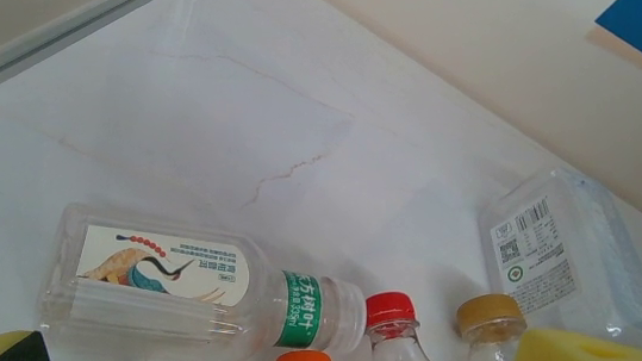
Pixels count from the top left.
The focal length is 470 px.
(1) If the photo were rotated 90 degrees clockwise, would the bird-label bottle at (176, 281) appear above or below the gold-capped bottle at (490, 335)? Format: JSON
Solution: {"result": "above"}
(2) Which would be the incorrect pick if the instruction was 'take the one on the right in this view', the gold-capped bottle at (490, 335) or the bird-label bottle at (176, 281)? Format: JSON
Solution: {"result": "the bird-label bottle"}
(3) Is the squashed barcode bottle at (558, 251) most distant from the right or left edge of the photo? Format: JSON
Solution: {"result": "left"}
(4) In the OpenGL convention, where the camera looks down the negative z axis, which object has a z value nearer to zero, the bird-label bottle at (176, 281) or the squashed barcode bottle at (558, 251)? Format: JSON
Solution: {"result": "the bird-label bottle"}
(5) If a sonar at the camera pinged, whose echo would come back last, the bird-label bottle at (176, 281) or the squashed barcode bottle at (558, 251)? Format: JSON
Solution: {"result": "the squashed barcode bottle"}
